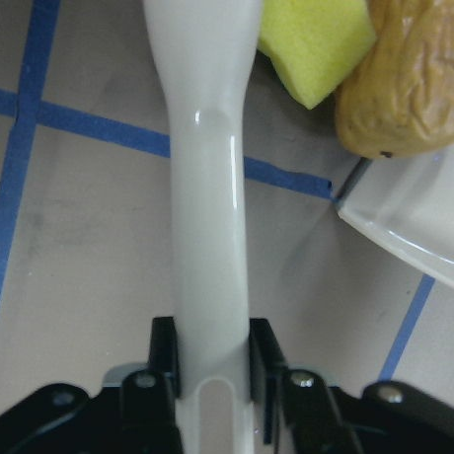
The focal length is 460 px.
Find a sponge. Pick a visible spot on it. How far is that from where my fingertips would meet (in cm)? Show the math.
Where the fingertips would meet: at (210, 347), depth ≈ 15.9 cm
Sponge: at (315, 39), depth ≈ 18.0 cm
Ahead = object depth - fingertip depth = 18.0 - 15.9 = 2.1 cm
Right of the fingertips ≈ 4.2 cm
Down from the fingertips ≈ -11.5 cm
Distance = √(ahead² + right² + down²) = √(2.1² + 4.2² + (-11.5)²) = 12.4 cm
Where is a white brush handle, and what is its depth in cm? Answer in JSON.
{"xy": [203, 39], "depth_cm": 12.9}
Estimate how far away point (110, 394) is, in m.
0.110
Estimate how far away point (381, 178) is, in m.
0.241
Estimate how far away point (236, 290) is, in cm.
13.4
